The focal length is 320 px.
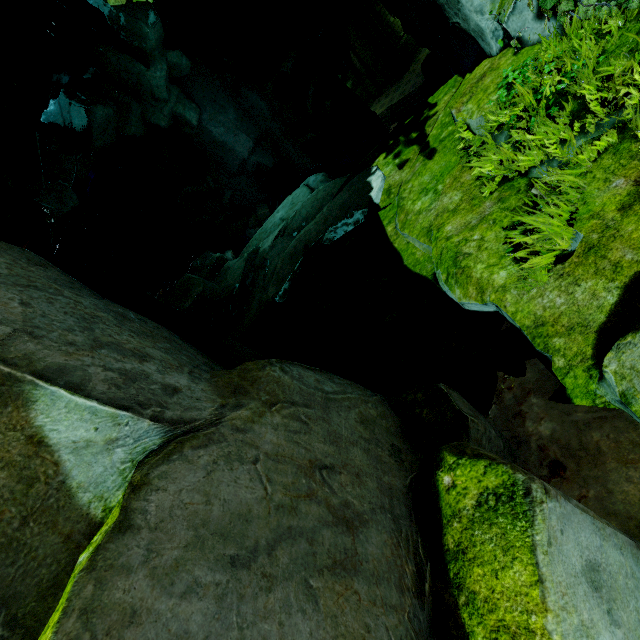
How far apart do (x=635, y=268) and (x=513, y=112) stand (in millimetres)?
2497

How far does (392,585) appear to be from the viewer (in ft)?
5.06

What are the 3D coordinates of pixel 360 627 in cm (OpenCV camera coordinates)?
(17, 126, 131)

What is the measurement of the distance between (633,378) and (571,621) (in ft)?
5.23

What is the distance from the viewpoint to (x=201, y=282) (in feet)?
43.8

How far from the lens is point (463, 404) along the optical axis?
282 centimetres

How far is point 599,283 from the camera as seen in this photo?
2.69 meters

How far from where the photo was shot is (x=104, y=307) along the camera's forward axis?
230 centimetres

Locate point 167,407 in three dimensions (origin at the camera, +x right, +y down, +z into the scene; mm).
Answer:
(-808, 464, 1696)

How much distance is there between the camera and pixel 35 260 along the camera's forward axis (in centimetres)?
231

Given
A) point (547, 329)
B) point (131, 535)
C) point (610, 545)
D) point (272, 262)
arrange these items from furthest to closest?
point (272, 262) > point (547, 329) > point (610, 545) > point (131, 535)

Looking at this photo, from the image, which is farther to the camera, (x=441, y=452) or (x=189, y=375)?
(x=189, y=375)

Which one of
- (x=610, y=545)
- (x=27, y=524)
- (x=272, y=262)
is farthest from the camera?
(x=272, y=262)

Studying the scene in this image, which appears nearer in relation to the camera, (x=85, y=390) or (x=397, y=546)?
(x=85, y=390)

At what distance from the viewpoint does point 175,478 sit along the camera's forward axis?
4.70 ft

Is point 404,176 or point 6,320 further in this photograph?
point 404,176

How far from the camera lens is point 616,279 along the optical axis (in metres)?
2.61

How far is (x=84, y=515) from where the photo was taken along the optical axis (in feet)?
4.56

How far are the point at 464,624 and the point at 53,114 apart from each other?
21.3 meters

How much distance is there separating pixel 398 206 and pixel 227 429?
19.2ft

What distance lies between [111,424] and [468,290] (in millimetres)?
3795

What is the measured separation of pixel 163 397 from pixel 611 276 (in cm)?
347

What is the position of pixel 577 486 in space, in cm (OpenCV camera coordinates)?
(184, 119, 229)
